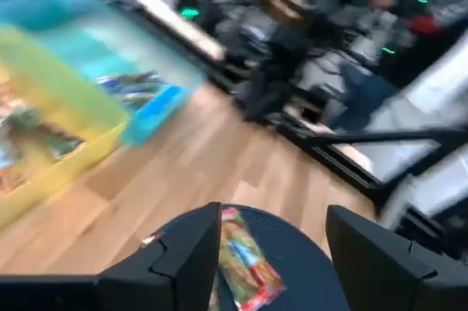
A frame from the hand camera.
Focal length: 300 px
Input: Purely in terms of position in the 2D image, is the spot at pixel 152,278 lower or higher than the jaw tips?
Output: Lower
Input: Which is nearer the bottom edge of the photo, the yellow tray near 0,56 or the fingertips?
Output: The fingertips
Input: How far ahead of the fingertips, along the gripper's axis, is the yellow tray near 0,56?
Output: 29.8 cm
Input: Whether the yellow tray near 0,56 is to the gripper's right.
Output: Nope
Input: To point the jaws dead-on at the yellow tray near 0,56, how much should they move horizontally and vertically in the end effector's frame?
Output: 32.9 cm to the left; 6.1 cm up
